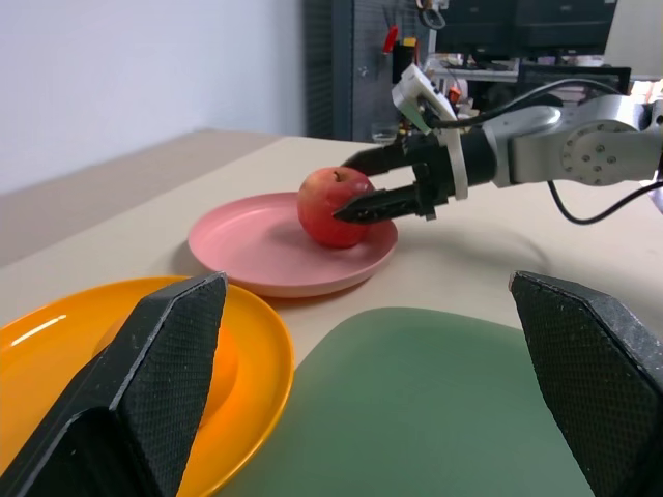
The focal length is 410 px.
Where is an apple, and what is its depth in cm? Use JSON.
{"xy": [327, 188], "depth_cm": 36.3}
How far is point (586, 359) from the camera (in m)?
0.072
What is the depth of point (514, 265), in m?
0.370
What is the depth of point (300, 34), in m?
1.124
